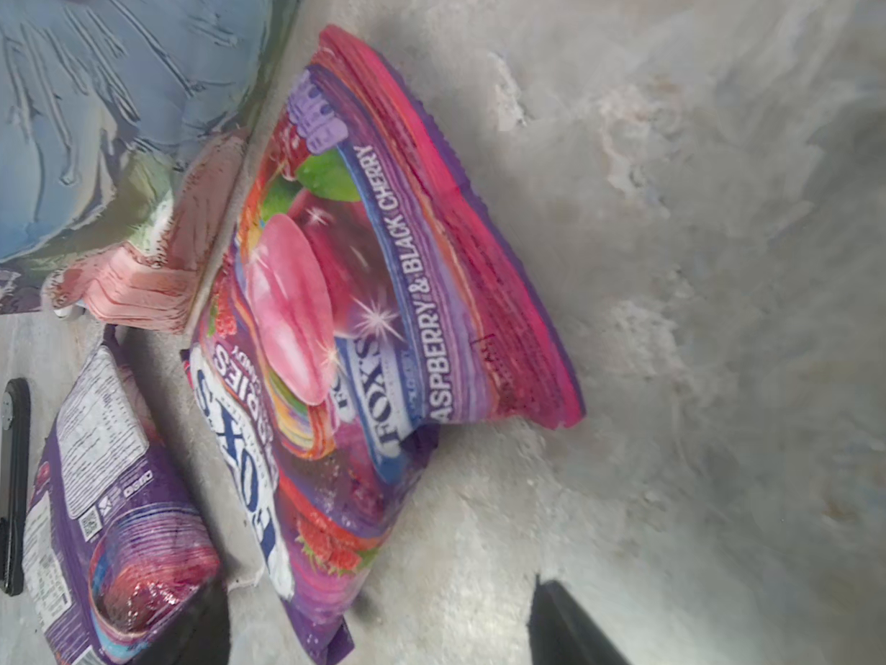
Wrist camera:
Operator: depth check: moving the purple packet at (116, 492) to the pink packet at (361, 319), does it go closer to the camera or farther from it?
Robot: Closer
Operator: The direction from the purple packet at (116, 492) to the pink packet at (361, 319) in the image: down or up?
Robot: Up
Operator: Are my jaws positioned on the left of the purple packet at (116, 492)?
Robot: No
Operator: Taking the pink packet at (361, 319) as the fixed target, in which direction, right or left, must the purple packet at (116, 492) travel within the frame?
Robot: Right
